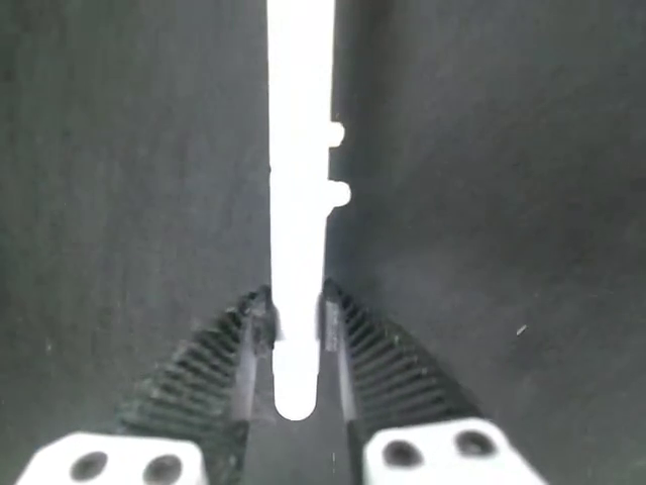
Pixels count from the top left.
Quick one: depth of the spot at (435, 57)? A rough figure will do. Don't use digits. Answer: five inches
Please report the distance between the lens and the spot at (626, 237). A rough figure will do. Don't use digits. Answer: five inches
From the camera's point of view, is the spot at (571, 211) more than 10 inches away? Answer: no
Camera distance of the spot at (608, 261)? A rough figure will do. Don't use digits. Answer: six inches
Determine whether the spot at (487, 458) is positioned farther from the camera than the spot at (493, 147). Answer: no
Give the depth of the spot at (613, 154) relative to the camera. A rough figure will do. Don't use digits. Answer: five inches
